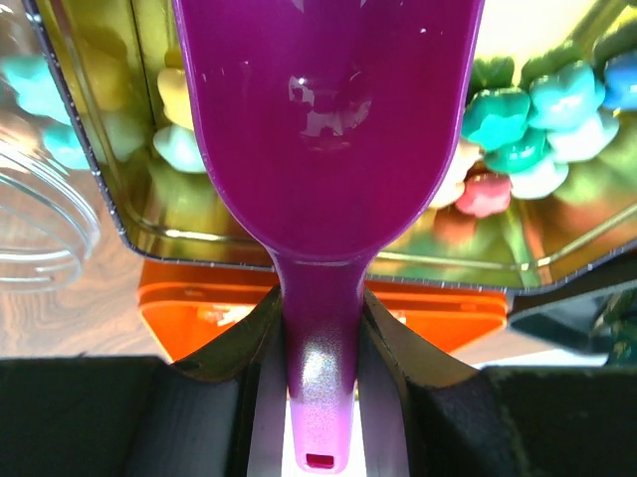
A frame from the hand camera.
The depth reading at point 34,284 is 29.2 cm.
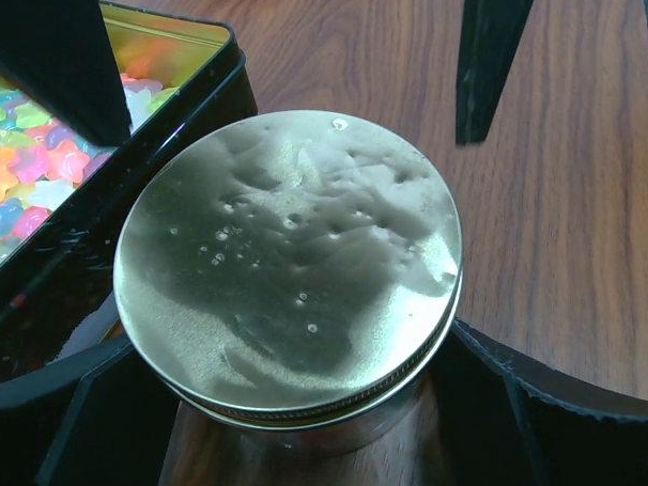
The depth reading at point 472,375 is 10.3 cm.
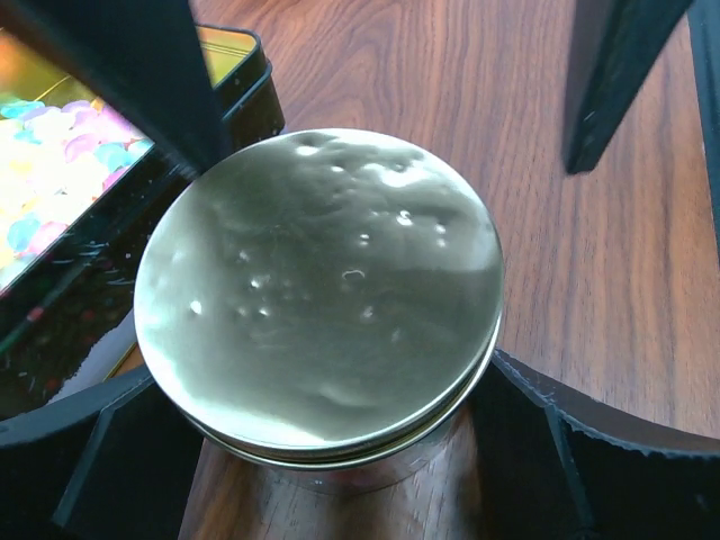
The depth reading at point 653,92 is 21.7 cm.
